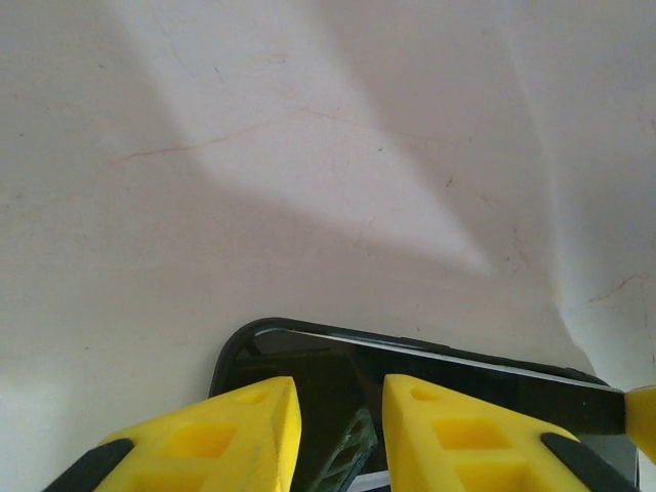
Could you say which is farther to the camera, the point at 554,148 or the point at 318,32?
the point at 554,148

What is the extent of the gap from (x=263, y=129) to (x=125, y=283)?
55mm

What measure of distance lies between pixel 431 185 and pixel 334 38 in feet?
0.19

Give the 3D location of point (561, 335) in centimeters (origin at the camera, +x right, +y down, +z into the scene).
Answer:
(8.7, 3.4, 15.0)

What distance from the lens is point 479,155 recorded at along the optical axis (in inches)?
5.79

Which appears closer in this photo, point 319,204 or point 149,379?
point 149,379

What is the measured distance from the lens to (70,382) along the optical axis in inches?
3.43

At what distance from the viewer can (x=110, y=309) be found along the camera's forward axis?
0.09 m

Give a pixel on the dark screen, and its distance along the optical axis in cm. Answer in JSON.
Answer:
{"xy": [338, 374], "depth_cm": 10.7}

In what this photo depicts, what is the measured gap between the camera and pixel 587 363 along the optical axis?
154 millimetres

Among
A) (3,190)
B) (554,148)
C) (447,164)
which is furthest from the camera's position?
(554,148)

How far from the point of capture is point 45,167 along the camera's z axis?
91mm

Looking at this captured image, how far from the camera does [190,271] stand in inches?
3.96

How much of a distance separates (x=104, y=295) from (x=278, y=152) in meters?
0.06

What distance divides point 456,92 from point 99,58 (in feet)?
0.38

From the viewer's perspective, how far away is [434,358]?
121mm

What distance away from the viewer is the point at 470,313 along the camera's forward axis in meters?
0.13

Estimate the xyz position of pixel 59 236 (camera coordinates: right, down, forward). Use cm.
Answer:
(-6.1, -0.2, 9.0)
